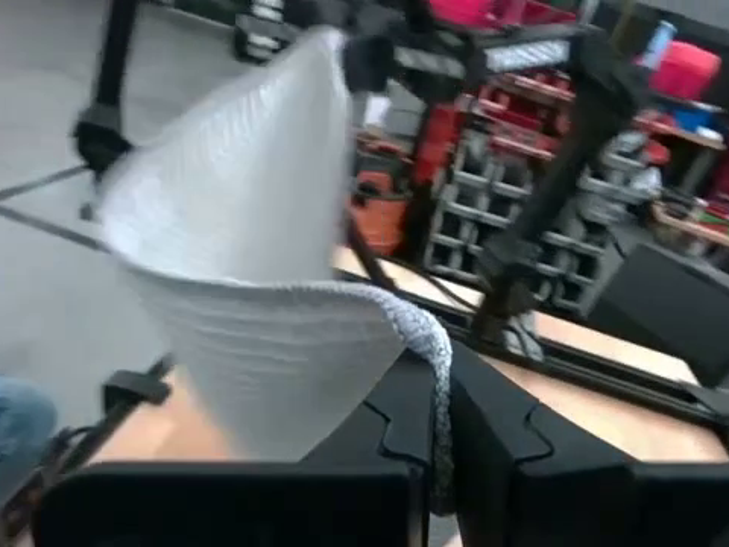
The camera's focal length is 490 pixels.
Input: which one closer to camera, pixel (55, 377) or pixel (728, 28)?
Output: pixel (55, 377)
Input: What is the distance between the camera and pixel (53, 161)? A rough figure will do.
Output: roughly 2.6 metres
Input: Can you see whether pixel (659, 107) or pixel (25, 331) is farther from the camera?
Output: pixel (659, 107)
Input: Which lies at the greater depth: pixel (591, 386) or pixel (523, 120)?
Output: pixel (523, 120)
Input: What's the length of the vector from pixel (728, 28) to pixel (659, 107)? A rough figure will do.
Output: roughly 2.9 metres
